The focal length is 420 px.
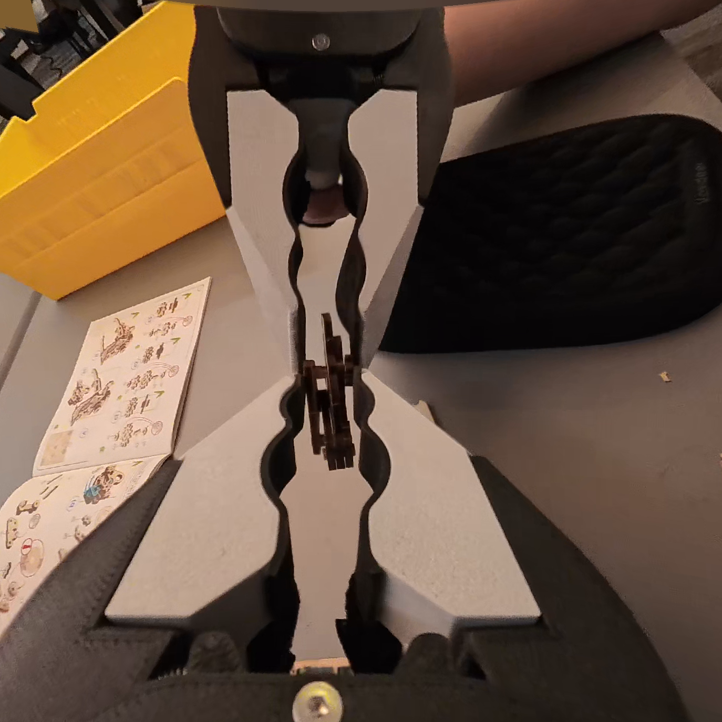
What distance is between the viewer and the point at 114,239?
390 mm

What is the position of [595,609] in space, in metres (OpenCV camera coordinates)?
(0.035, 0.038, 0.063)

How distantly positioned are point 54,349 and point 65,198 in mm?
138

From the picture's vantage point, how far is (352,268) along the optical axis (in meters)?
0.164

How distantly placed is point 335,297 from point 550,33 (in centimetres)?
18.9

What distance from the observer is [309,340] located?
260mm

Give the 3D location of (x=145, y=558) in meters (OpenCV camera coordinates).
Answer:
(-0.037, 0.034, 0.066)

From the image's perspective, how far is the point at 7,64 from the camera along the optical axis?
7.567 feet

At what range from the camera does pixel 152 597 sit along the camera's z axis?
6.0 cm

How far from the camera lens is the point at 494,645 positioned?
0.057 metres

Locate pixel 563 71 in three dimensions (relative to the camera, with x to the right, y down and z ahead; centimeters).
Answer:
(12.6, -17.9, 30.8)

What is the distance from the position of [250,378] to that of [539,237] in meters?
0.176

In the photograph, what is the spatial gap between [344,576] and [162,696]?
0.473 feet

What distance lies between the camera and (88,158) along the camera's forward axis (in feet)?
1.068

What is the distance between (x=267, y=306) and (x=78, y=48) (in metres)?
4.633

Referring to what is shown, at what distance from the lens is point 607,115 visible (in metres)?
0.270

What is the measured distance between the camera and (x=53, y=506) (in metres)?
0.251

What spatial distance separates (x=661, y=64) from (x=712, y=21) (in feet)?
4.918
